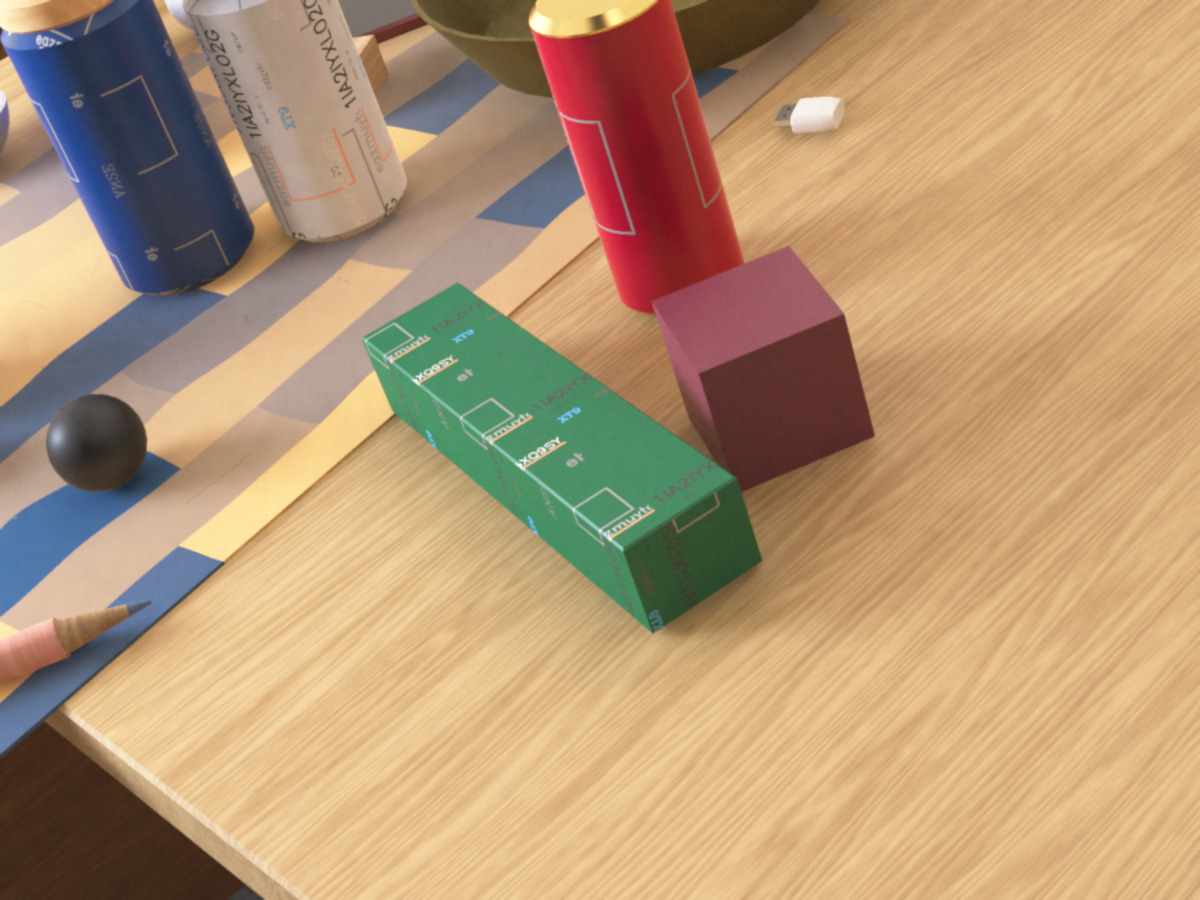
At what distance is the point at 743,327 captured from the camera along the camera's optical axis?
2.248ft

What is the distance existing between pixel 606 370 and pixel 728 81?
0.224 meters

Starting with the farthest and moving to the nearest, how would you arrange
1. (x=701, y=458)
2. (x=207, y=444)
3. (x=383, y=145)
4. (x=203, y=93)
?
1. (x=203, y=93)
2. (x=383, y=145)
3. (x=207, y=444)
4. (x=701, y=458)

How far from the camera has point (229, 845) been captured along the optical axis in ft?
2.092

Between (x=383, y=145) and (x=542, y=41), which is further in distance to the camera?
(x=383, y=145)

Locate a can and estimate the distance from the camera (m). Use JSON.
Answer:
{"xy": [638, 143], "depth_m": 0.751}

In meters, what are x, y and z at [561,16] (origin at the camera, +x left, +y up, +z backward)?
(0.014, 0.159, -0.732)

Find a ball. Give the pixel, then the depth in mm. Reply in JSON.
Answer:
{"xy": [96, 442], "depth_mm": 789}

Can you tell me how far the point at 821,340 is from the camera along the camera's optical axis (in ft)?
2.224

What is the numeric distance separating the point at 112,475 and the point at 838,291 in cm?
29.7

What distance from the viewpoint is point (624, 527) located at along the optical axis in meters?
0.640

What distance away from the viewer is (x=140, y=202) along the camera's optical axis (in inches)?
35.34

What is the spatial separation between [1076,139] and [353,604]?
35.6 centimetres

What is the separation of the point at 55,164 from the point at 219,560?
1.383ft

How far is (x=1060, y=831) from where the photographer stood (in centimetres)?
54.6

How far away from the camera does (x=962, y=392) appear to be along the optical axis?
71.1 cm

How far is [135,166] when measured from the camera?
2.912 ft

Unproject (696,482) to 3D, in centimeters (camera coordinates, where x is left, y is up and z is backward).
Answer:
(-3.1, -1.1, -64.8)

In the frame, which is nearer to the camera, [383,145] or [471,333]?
[471,333]
